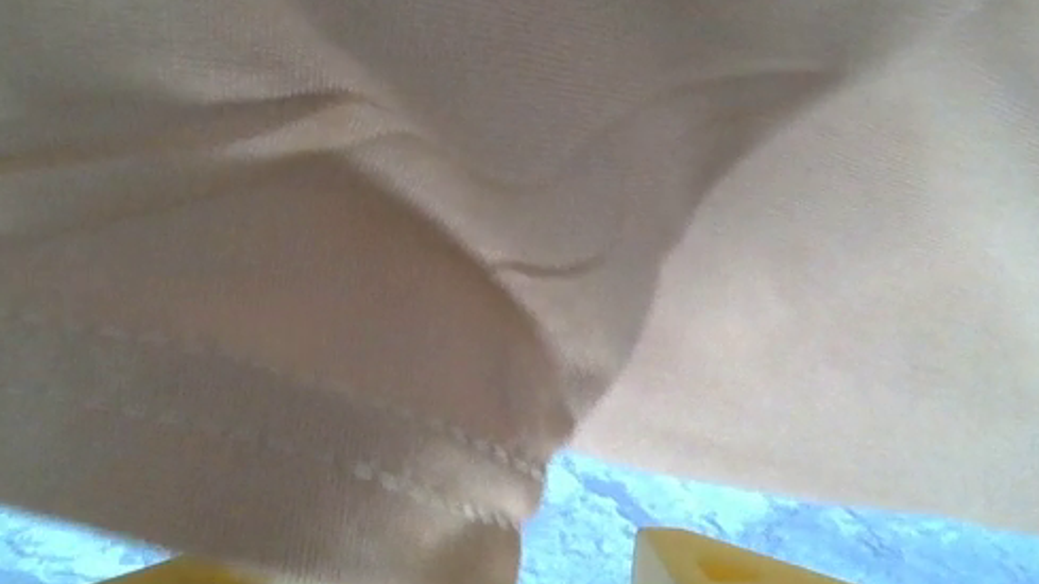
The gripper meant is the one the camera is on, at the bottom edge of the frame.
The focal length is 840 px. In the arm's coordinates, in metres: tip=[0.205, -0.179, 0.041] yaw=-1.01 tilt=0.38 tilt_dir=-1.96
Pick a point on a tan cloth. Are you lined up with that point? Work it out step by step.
Tan cloth: pixel (268, 122)
Where the gripper would land: (420, 360)
Error right in the image ≈ -0.013 m
Error up in the image ≈ 0.043 m
Image right, in the arm's axes = (cos(yaw), sin(yaw)) = (cos(-1.01), sin(-1.01)) = (0.532, -0.847)
Image up, in the arm's axes = (-sin(yaw), cos(yaw)) = (0.847, 0.532)
Move = error right × image right + error up × image up = -0.013 × (0.532, -0.847) + 0.043 × (0.847, 0.532) = (0.030, 0.034) m
Goal = tip + move = (0.205, -0.179) + (0.030, 0.034) = (0.235, -0.145) m
Length of the move = √(0.030² + 0.034²) = 0.045 m
Lined up (within 0.02 m)? 0.045 ≥ 0.02, so no
